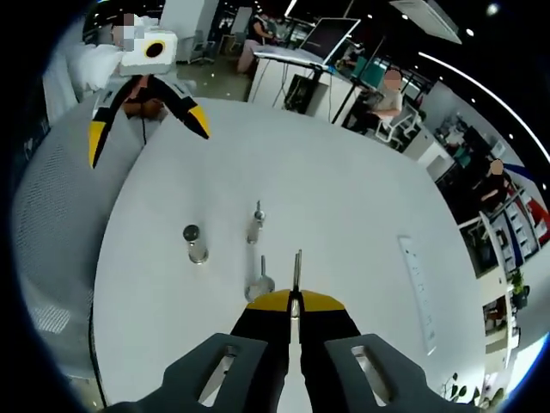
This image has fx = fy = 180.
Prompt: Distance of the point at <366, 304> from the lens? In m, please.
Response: 0.247m

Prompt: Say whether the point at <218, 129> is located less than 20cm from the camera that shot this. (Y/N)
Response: N

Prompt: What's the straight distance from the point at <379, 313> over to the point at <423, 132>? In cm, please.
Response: 346.7cm

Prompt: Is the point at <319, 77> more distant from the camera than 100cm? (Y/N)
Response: N

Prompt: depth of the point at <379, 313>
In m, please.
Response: 0.243m

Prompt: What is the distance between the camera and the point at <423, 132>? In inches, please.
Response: 91.8in

